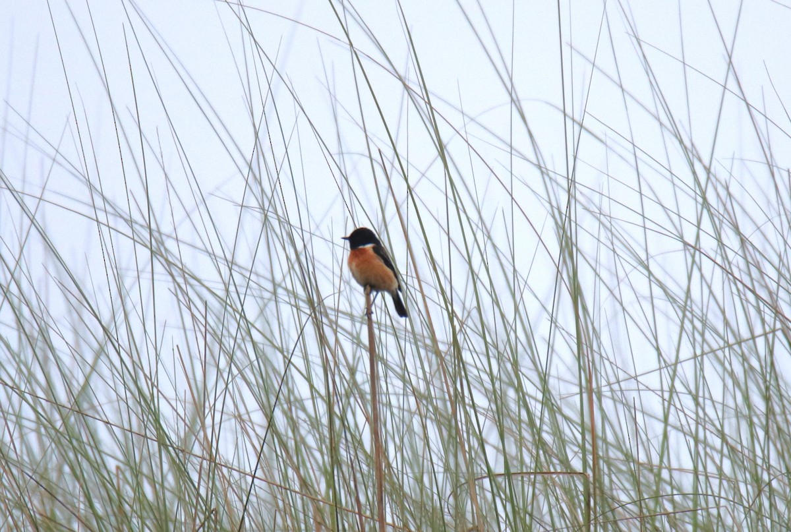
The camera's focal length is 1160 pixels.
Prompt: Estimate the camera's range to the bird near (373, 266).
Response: 1.31 metres, roughly.

